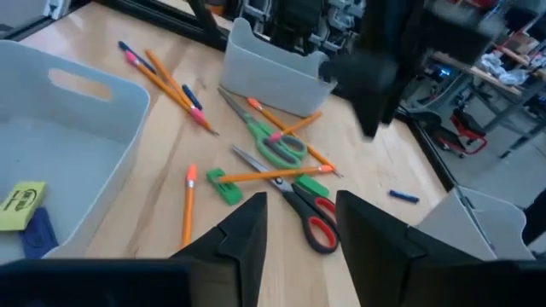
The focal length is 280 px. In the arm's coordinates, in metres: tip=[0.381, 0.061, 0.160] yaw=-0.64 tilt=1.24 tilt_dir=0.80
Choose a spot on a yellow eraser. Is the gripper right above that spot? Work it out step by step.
Yellow eraser: pixel (20, 205)
Where the gripper would land: below the image
Offset right in the image ≈ -0.164 m
Offset up in the image ≈ 0.063 m
Image right, in the arm's axes = (cos(yaw), sin(yaw)) = (cos(-0.64), sin(-0.64)) = (0.802, -0.597)
Image up, in the arm's axes = (-sin(yaw), cos(yaw)) = (0.597, 0.802)
Move = offset right × image right + offset up × image up = -0.164 × (0.802, -0.597) + 0.063 × (0.597, 0.802) = (-0.094, 0.148) m
Target = tip + move = (0.381, 0.061) + (-0.094, 0.148) = (0.287, 0.209) m
Distance to move = √((-0.094)² + 0.148²) = 0.175 m
Lined up (within 0.02 m)? 0.175 ≥ 0.02, so no
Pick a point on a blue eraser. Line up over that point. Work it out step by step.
Blue eraser: pixel (38, 239)
Where the gripper would land: below the image
Offset right in the image ≈ -0.141 m
Offset up in the image ≈ 0.042 m
Image right, in the arm's axes = (cos(yaw), sin(yaw)) = (cos(-0.64), sin(-0.64)) = (0.802, -0.597)
Image up, in the arm's axes = (-sin(yaw), cos(yaw)) = (0.597, 0.802)
Move = offset right × image right + offset up × image up = -0.141 × (0.802, -0.597) + 0.042 × (0.597, 0.802) = (-0.088, 0.118) m
Target = tip + move = (0.381, 0.061) + (-0.088, 0.118) = (0.293, 0.179) m
Distance to move = √((-0.088)² + 0.118²) = 0.147 m
Lined up already (within 0.02 m)? 0.147 ≥ 0.02, so no
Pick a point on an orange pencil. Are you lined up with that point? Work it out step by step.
Orange pencil: pixel (275, 136)
Where the gripper would land: below the image
Offset right in the image ≈ 0.050 m
Offset up in the image ≈ 0.254 m
Image right, in the arm's axes = (cos(yaw), sin(yaw)) = (cos(-0.64), sin(-0.64)) = (0.802, -0.597)
Image up, in the arm's axes = (-sin(yaw), cos(yaw)) = (0.597, 0.802)
Move = offset right × image right + offset up × image up = 0.050 × (0.802, -0.597) + 0.254 × (0.597, 0.802) = (0.192, 0.174) m
Target = tip + move = (0.381, 0.061) + (0.192, 0.174) = (0.573, 0.235) m
Distance to move = √(0.192² + 0.174²) = 0.259 m
Lined up (within 0.02 m)? 0.259 ≥ 0.02, so no
